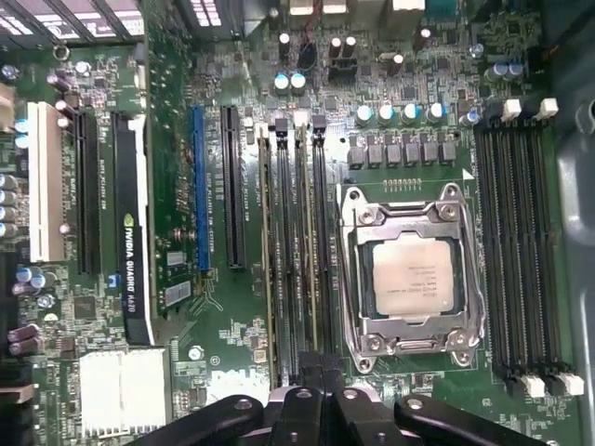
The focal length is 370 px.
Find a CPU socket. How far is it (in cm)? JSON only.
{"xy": [412, 299], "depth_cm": 19.9}
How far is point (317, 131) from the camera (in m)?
0.195
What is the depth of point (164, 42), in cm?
15.6
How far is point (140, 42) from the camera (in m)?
0.211
